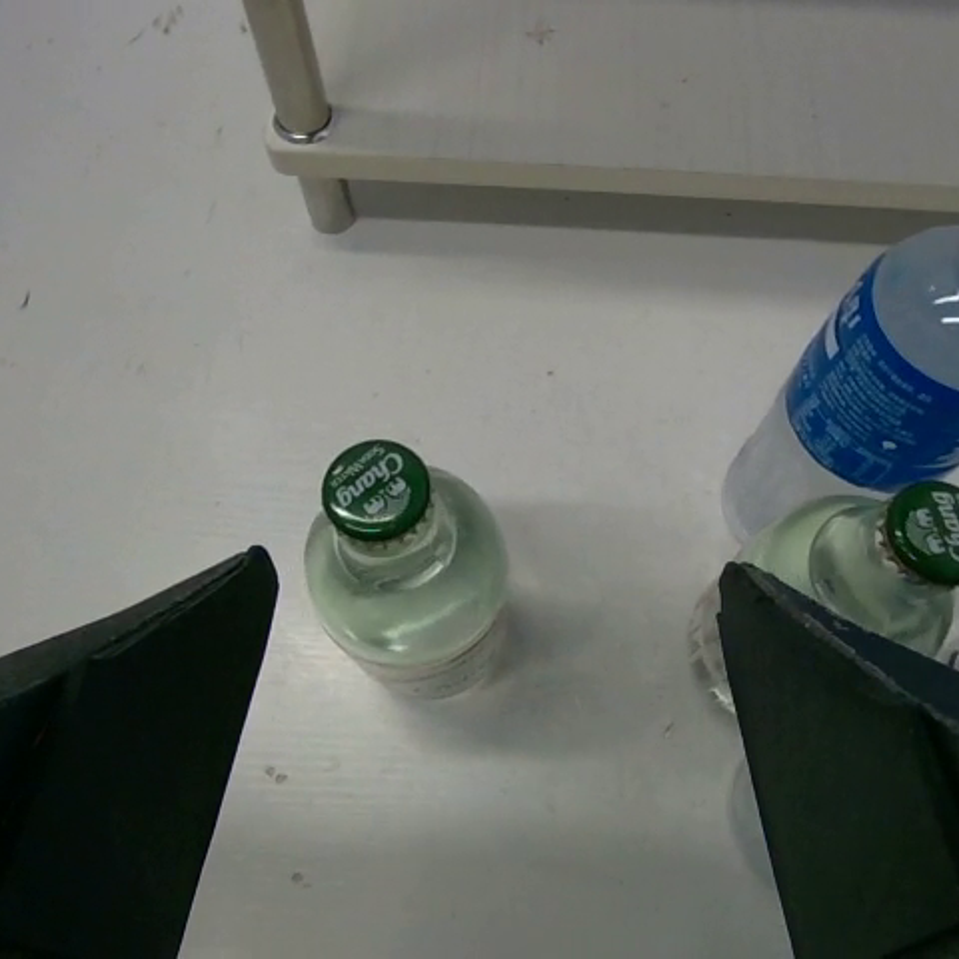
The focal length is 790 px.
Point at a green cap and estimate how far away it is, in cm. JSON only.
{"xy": [378, 480], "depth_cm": 19.1}
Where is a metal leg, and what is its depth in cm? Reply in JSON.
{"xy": [280, 28], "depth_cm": 31.8}
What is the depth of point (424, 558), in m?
0.209
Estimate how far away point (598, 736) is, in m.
0.330
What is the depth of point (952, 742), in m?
0.069
